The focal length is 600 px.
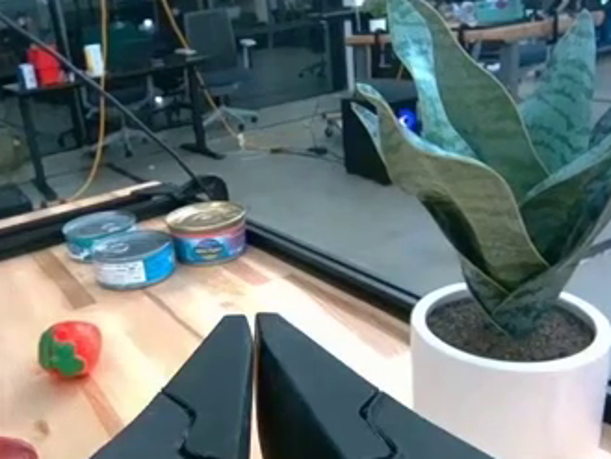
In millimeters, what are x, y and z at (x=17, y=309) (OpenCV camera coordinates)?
(-282, 78, 557)

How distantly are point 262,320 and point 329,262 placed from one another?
47.1 cm

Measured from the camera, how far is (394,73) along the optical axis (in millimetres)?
3967

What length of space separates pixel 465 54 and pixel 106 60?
15.569ft

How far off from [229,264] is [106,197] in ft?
1.024

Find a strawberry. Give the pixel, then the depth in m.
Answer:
(69, 346), 0.421 m

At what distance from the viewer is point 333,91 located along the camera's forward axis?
19.269ft

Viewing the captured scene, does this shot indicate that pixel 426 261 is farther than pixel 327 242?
No

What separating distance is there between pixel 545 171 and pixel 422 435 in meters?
0.229

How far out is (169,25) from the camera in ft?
15.825

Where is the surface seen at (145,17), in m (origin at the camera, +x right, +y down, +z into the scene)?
(-1.275, -1.691, 4.724)

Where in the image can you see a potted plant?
[519,194]

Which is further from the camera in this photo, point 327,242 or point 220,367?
point 327,242

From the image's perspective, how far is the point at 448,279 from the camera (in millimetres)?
2556

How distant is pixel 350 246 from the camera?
296.4 cm

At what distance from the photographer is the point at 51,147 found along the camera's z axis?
4.838 metres

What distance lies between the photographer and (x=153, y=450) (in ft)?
0.192

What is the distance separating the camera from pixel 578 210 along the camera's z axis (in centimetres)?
27.1

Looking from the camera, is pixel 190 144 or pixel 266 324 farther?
pixel 190 144
